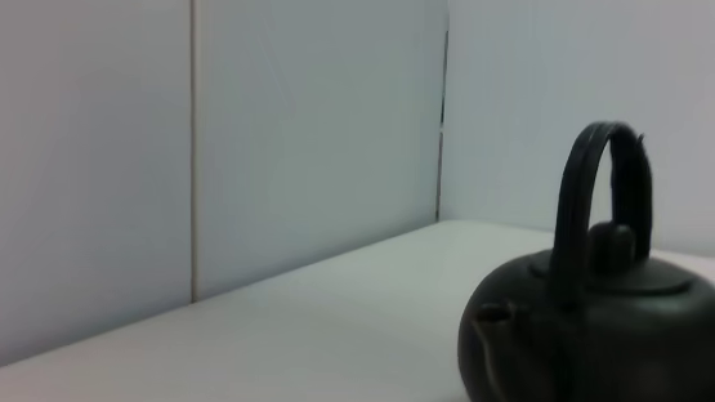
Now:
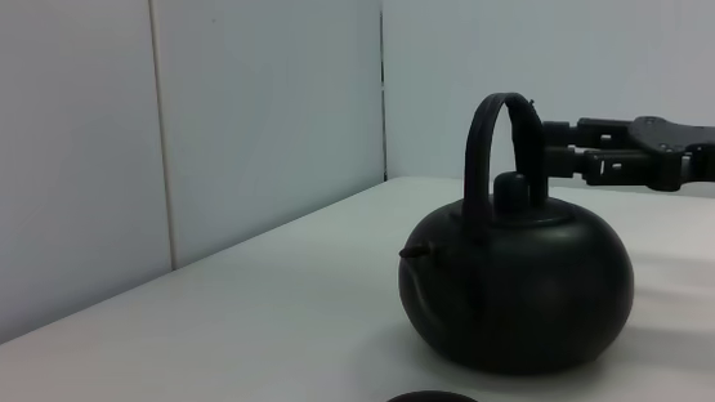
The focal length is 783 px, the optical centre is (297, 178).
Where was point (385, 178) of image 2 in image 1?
[437, 219]
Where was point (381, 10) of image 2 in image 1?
[448, 36]
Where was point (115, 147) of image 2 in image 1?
[138, 158]
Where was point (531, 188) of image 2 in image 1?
[636, 245]
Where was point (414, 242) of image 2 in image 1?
[487, 301]
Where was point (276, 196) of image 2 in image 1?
[316, 229]
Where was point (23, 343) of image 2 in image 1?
[9, 376]
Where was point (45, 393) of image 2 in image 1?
out of view
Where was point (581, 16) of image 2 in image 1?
[676, 54]
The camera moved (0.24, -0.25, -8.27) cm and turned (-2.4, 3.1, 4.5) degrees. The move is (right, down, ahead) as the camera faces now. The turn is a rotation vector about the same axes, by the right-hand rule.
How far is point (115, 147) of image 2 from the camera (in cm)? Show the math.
Match in image 1: (138, 158)
Lens distortion: small
Corrected for the turn = (138, 158) rotated by (2.4, -3.1, -4.5) degrees = (91, 139)
Disparity in x = 91 - 115 = -24 px
Pixels from centre = 91 - 297 = -206 px
Depth = (focal length × move right - pixels from centre × move ahead) / disparity = (783 × 0.24 - (-206) × (-8.27)) / (-24) = (187.92 - 1703.62) / (-24) = -1515.7 / (-24) = 63.2 cm
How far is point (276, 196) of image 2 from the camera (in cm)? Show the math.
Match in image 1: (316, 229)
Lens distortion: small
Corrected for the turn = (316, 229) rotated by (2.4, -3.1, -4.5) degrees = (276, 196)
Disparity in x = 276 - 276 = 0 px, too small to triangulate
Depth ≈ 81.3 cm
